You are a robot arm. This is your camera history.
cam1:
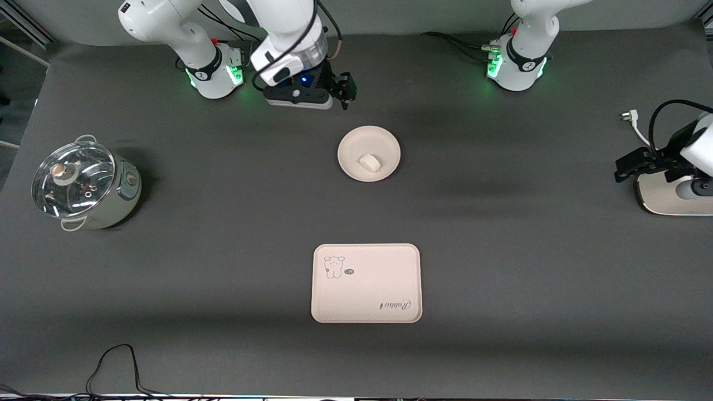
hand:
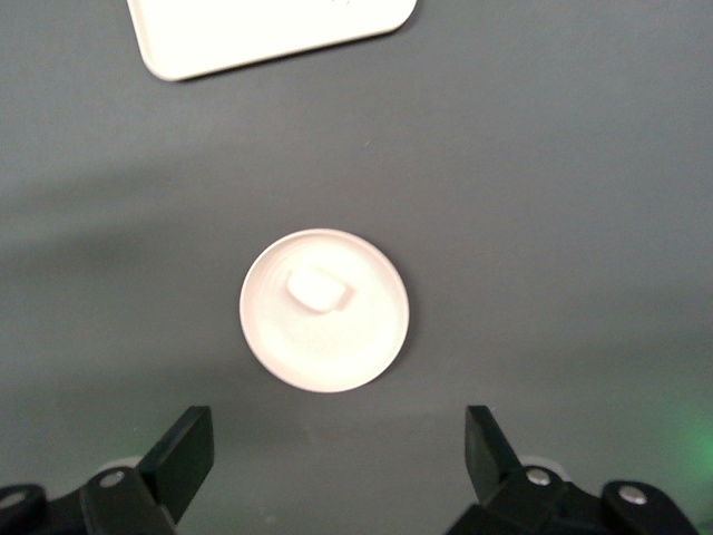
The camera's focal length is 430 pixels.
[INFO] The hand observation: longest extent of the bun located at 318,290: 6.7 cm
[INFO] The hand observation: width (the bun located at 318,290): 4.5 cm
